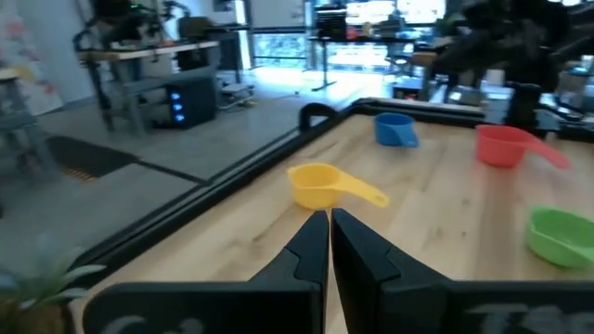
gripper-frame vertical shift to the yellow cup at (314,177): down 111 mm
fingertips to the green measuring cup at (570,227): right 286 mm, then down 115 mm, then forward 189 mm
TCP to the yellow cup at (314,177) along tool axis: 327 mm
